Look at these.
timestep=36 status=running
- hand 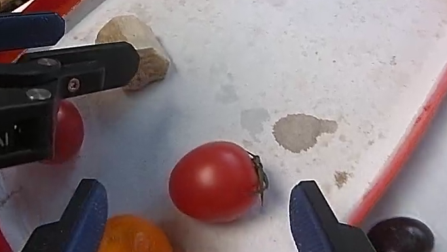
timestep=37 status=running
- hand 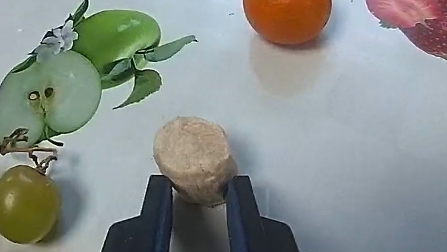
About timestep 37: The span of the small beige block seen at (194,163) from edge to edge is 0.9 inches.
